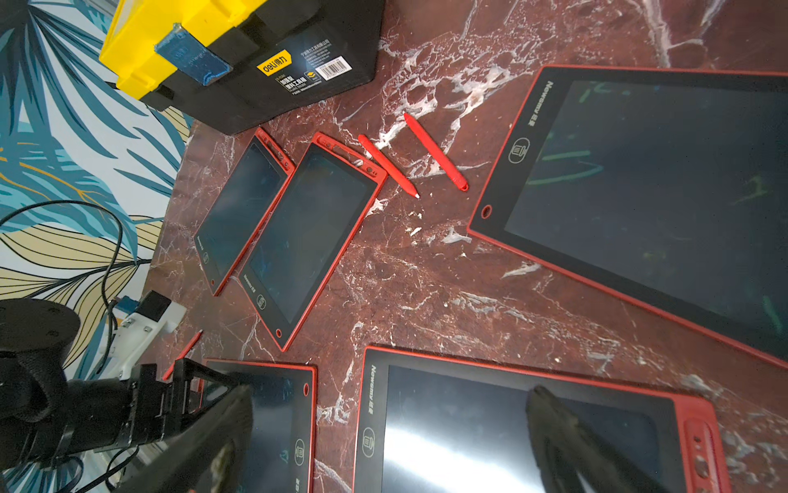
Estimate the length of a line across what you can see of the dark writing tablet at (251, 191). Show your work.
Real span ≈ 22.4 cm
Edge pixels: (204, 272), (278, 146)
Span in the image = √((278 − 204)² + (272 − 146)²) = 146 px
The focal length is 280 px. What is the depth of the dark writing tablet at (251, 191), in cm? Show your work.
Distance = focal length × real span / span in the image = 280 × 22.4 / 146 = 43.0 cm
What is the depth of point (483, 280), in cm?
22.1
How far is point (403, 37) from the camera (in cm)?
33.0
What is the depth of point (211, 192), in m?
0.503
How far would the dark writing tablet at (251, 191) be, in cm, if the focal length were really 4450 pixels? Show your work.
Distance = focal length × real span / span in the image = 4450 × 22.4 / 146 = 682.7 cm
